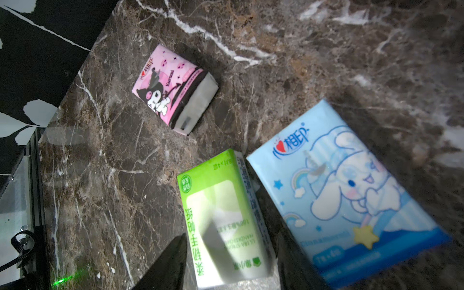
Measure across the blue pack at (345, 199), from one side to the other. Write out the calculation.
True size ≈ 5.1 cm
Opposite edges: (295, 238), (385, 169)
Size in the image = √((385 − 295)² + (238 − 169)²) = 113 px
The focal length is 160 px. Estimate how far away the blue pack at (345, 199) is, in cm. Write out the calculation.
Depth = focal length × true size ÷ size in the image = 160 × 5.1 ÷ 113 = 7.2 cm
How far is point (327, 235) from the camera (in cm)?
7.7
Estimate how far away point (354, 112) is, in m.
0.101
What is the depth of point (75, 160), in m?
0.264
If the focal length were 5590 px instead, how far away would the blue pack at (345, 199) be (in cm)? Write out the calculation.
Depth = focal length × true size ÷ size in the image = 5590 × 5.1 ÷ 113 = 252.3 cm
